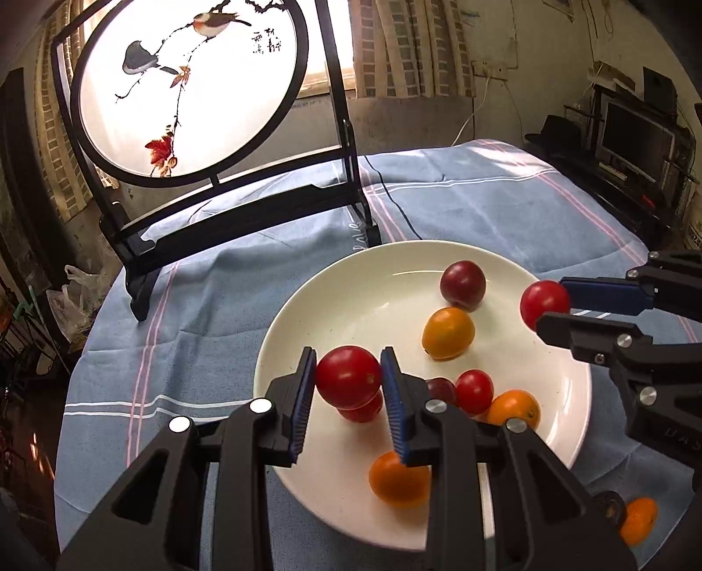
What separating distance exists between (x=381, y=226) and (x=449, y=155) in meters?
0.31

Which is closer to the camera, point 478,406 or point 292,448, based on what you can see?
point 292,448

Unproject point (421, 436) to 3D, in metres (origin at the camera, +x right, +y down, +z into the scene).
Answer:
(0.022, 0.044, 0.069)

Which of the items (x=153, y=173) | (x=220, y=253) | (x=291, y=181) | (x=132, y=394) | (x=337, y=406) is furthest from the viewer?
(x=291, y=181)

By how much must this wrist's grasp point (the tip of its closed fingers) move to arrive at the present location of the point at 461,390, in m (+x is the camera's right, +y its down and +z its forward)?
(0.074, 0.031, 0.024)

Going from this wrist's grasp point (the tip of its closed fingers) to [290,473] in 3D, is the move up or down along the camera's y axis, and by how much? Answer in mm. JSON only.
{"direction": "down", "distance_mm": 75}

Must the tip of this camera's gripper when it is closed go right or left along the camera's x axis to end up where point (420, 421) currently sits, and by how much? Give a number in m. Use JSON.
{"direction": "right", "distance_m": 0.023}

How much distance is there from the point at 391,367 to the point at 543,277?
0.25 meters

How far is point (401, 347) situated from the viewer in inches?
8.34

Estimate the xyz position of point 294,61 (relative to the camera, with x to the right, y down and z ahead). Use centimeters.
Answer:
(-5.9, -25.7, 22.0)

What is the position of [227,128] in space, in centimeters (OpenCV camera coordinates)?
(-13.7, -18.5, 24.8)

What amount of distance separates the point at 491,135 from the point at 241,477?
1.27 m

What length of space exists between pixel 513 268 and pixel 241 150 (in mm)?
317

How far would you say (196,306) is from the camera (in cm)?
27.6

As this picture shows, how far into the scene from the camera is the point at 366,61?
24.13 inches

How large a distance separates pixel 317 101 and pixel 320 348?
3.007 feet

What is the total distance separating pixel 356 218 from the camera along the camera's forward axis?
0.35 meters

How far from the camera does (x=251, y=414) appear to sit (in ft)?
0.23

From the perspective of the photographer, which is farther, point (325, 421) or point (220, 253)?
point (220, 253)

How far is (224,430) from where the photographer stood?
0.06 meters

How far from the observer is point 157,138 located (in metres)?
0.22

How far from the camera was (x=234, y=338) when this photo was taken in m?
0.25

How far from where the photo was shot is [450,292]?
0.21 meters

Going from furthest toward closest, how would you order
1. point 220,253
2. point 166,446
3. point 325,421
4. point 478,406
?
point 220,253
point 325,421
point 478,406
point 166,446

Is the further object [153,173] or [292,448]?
[153,173]

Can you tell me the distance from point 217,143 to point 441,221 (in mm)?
299

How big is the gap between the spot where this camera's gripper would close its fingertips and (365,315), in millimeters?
110
